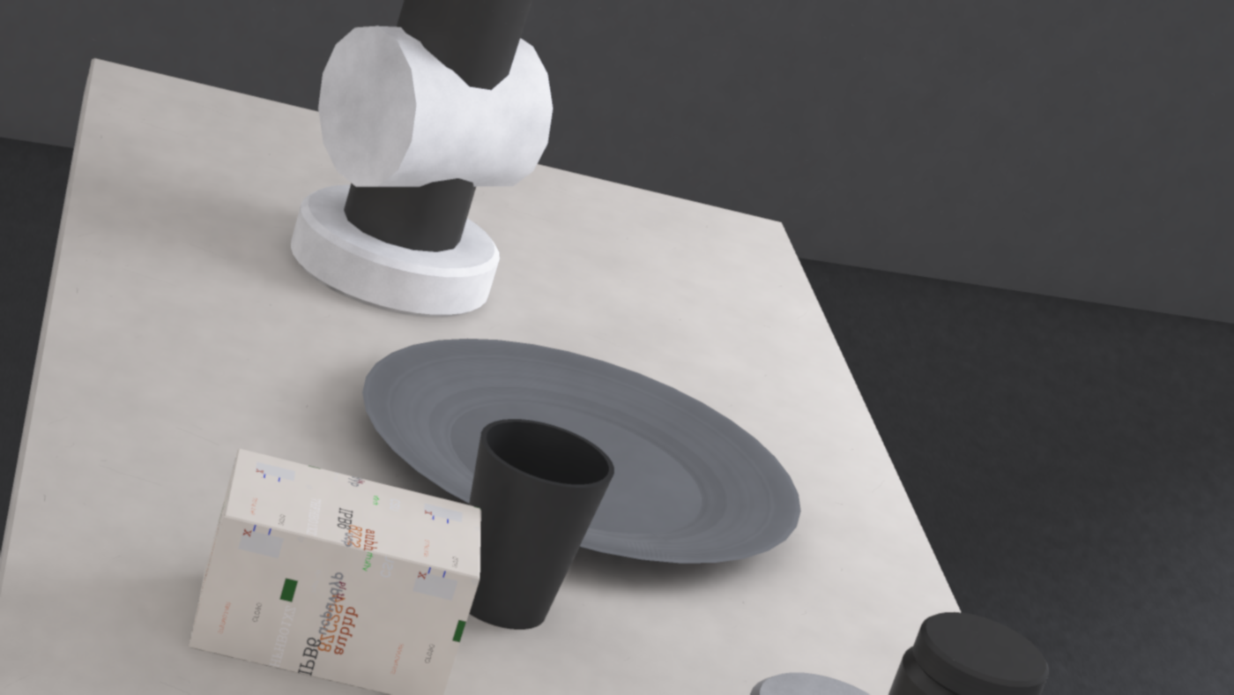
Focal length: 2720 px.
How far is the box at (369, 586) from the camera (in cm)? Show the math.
Real size ≈ 12.5 cm
Endpoints: (211, 547), (469, 611)
Apparent size = sqrt((469 - 211)^2 + (611 - 547)^2) = 266 px
Depth = focal length * real size / apparent size = 2720 * 12.5 / 266 = 127.8 cm
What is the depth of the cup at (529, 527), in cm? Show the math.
Real size ≈ 6.0 cm
Endpoints: (470, 499), (576, 550)
Apparent size = sqrt((576 - 470)^2 + (550 - 499)^2) = 118 px
Depth = focal length * real size / apparent size = 2720 * 6.0 / 118 = 138.3 cm
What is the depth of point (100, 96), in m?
1.941
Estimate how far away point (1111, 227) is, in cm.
473.1
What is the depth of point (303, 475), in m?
1.329
